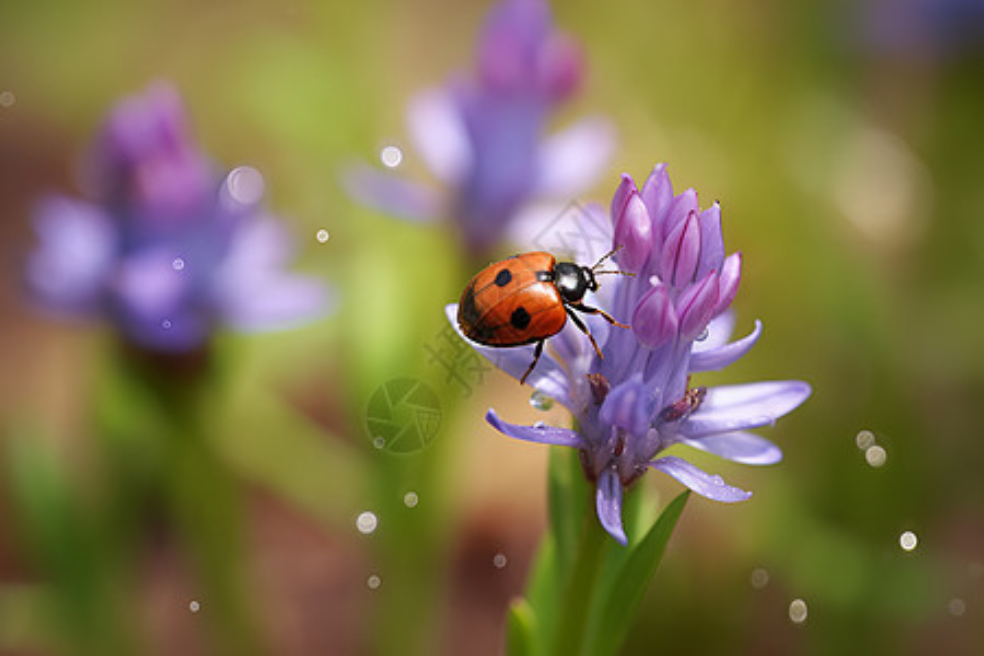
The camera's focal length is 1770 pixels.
I'm about to grab the purple flower @ 652,357. How wide is it? Answer in inches. Answer in JSON.
Answer:
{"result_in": 0.8}
Tell me the distance from the viewpoint to the flower bud @ 633,235. Answer in inches. Answer in JSON.
Answer:
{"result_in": 3.7}
